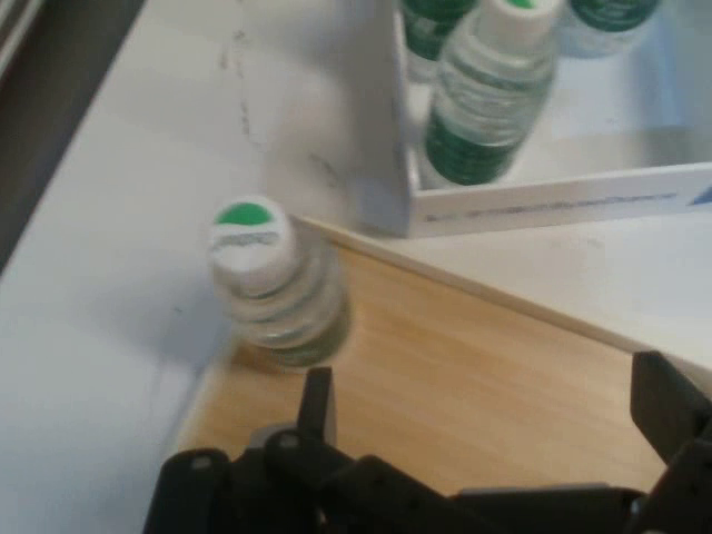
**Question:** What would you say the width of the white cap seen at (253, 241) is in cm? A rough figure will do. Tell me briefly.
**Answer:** Measured across, the white cap seen at (253, 241) comes to 3 cm.

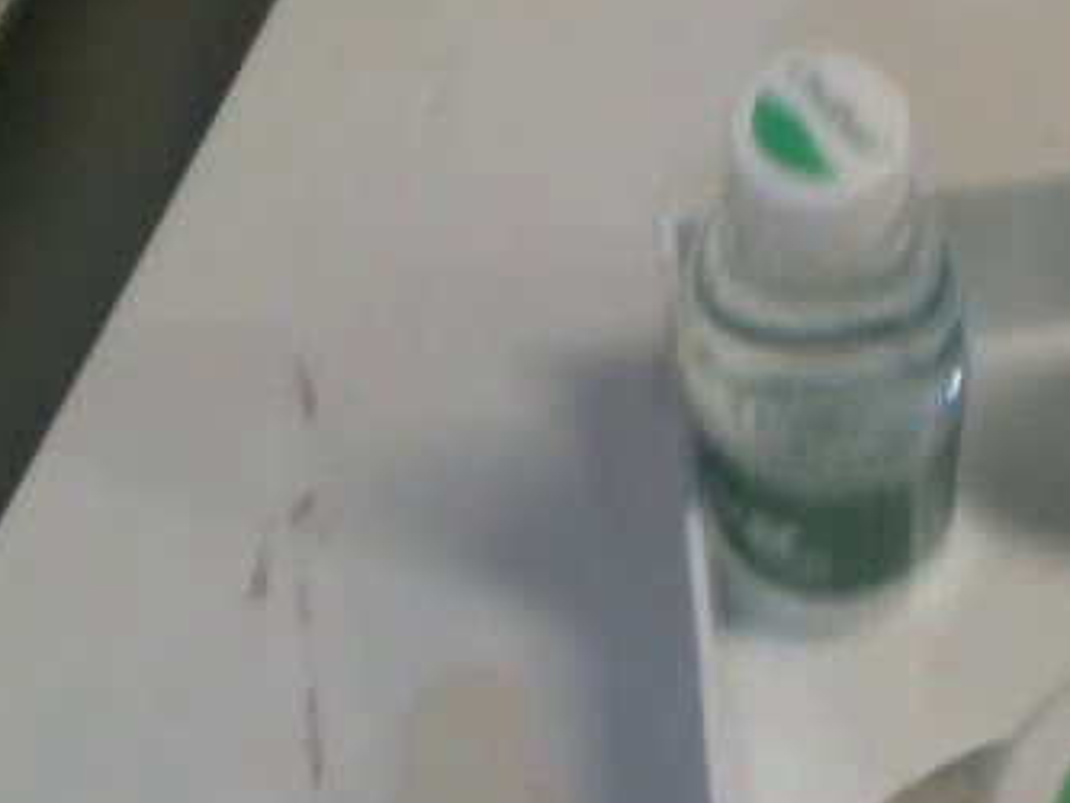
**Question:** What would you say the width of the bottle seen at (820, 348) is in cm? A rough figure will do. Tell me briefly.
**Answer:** Measured across, the bottle seen at (820, 348) comes to 6 cm.

